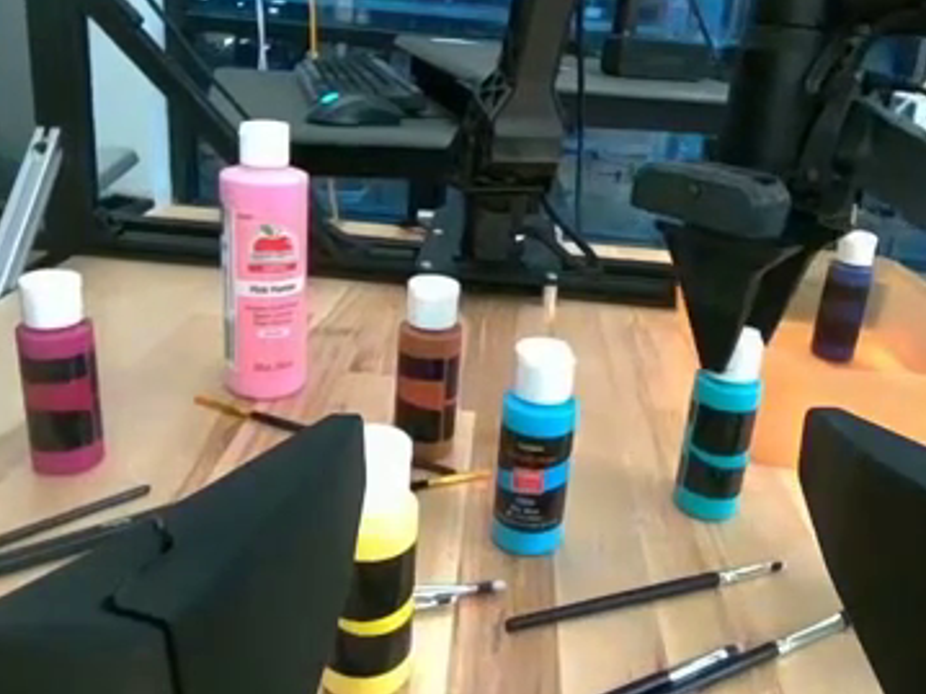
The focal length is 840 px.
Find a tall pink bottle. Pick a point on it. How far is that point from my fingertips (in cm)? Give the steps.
Where the fingertips would meet: at (599, 437), depth: about 10.9 cm
Tall pink bottle: at (259, 184), depth: about 46.5 cm
Ahead = object depth - fingertip depth = 46.5 - 10.9 = 35.6 cm
Right of the fingertips: about -15.5 cm
Down from the fingertips: about -8.0 cm
Straight-line distance = sqrt(ahead^2 + right^2 + down^2) = sqrt(35.6^2 + (-15.5)^2 + (-8.0)^2) = 39.6 cm
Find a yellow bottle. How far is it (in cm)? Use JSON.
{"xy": [367, 669], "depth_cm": 29.7}
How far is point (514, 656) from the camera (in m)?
0.331
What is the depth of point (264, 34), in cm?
312.6
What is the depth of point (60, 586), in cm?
6.2
